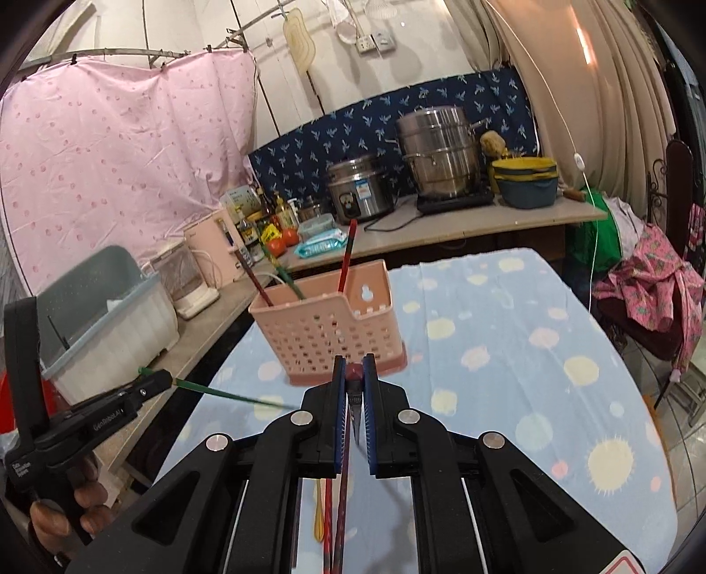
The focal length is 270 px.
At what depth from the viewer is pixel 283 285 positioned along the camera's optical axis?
38.8 cm

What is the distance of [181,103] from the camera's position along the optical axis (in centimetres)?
83.5

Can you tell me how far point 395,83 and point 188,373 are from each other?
1.439m

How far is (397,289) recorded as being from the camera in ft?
1.894

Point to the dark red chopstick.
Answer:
[353,371]

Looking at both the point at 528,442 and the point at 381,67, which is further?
the point at 381,67

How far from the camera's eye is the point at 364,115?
1.065m

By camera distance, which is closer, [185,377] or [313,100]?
[185,377]

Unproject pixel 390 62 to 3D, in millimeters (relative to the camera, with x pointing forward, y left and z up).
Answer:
(973, -175, 1154)

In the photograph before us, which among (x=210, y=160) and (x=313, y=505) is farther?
(x=210, y=160)

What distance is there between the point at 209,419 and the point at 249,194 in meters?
1.252

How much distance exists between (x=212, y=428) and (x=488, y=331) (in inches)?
18.24

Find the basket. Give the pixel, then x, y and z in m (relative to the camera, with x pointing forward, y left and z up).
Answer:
[329, 332], at (0.346, 0.032, -0.045)

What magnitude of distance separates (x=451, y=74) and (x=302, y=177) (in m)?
0.955

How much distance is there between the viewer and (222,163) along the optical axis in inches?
43.65

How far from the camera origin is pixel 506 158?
2.739 feet

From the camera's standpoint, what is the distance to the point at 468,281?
517mm

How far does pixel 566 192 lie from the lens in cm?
70.3

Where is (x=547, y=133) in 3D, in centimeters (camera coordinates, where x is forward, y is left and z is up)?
(77.8, -81.0, 68.6)
